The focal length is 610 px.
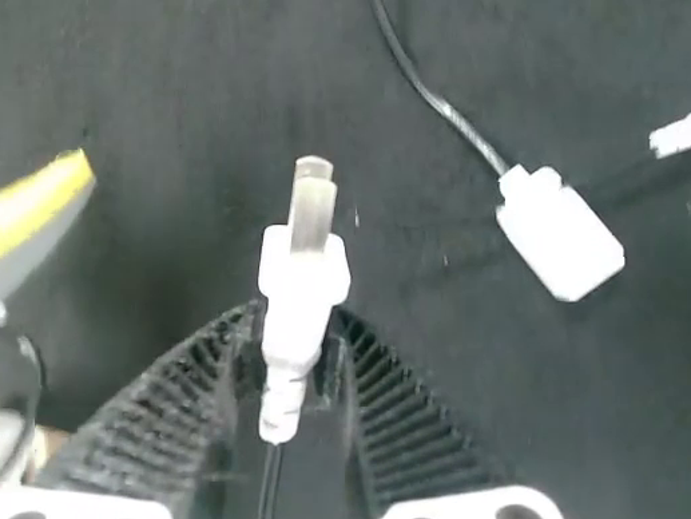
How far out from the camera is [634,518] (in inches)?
10.66

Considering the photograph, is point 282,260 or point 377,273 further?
point 377,273

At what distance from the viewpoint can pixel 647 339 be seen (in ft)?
0.876

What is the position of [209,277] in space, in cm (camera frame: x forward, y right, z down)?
(29.0, -6.5, 0.9)

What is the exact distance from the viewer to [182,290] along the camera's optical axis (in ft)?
0.958

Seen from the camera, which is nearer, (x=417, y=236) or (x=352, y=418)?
(x=352, y=418)

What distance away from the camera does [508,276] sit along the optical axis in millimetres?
273

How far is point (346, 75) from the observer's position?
0.278m

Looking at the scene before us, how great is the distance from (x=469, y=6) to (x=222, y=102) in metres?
0.122

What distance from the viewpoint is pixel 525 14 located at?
26.7 centimetres

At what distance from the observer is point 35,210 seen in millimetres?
212

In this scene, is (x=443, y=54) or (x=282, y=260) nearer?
(x=282, y=260)

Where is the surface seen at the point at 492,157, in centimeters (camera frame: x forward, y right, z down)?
(27.1, 6.6, -4.6)

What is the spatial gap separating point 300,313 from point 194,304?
7.41 inches

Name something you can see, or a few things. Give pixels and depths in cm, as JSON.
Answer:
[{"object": "white two-prong plug", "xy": [302, 273], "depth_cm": 11.4}]

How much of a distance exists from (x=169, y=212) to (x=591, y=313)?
0.199 meters

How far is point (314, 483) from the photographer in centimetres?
28.9

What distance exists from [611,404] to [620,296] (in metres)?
0.047
